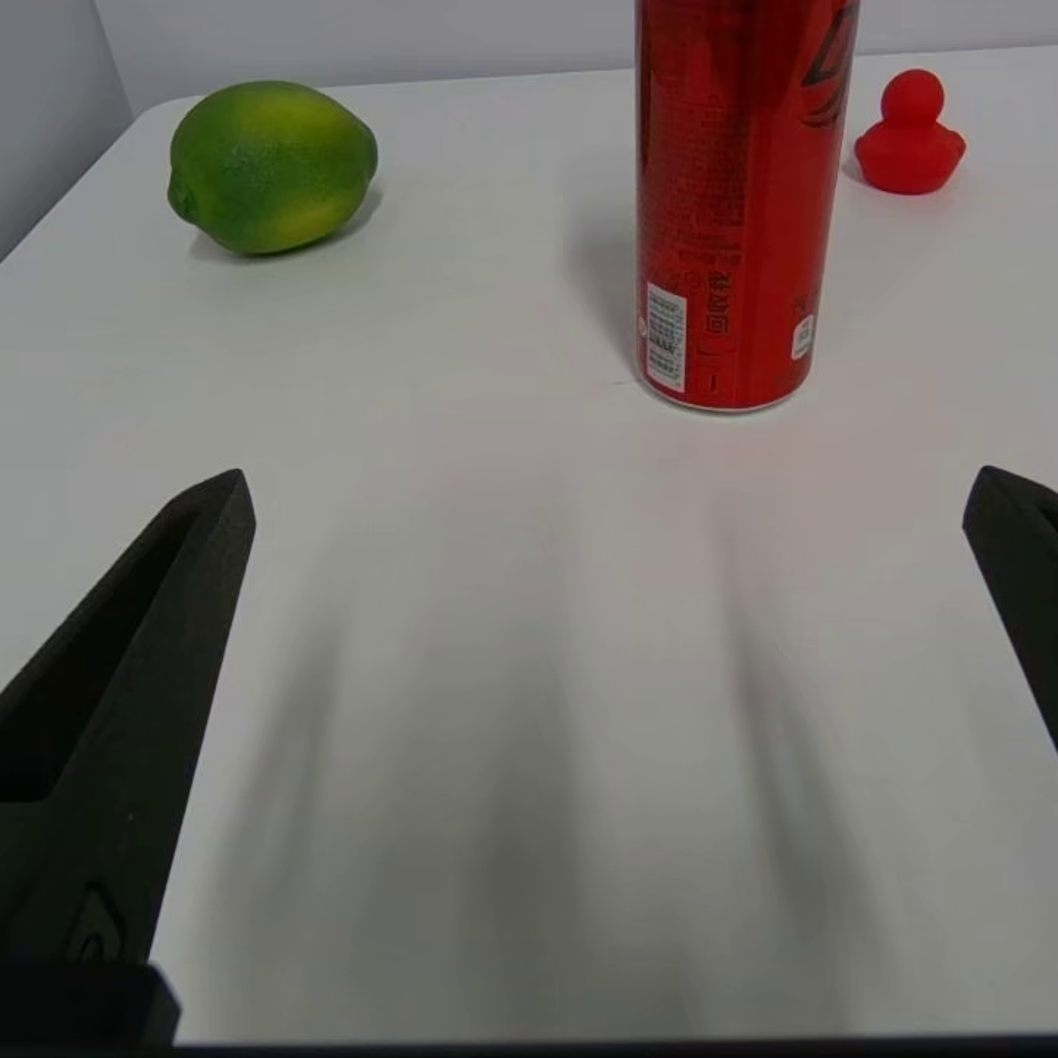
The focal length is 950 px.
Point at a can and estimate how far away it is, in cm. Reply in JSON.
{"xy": [735, 207], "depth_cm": 25.7}
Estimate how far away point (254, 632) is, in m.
0.249
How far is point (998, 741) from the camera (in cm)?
21.0
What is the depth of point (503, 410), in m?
0.316
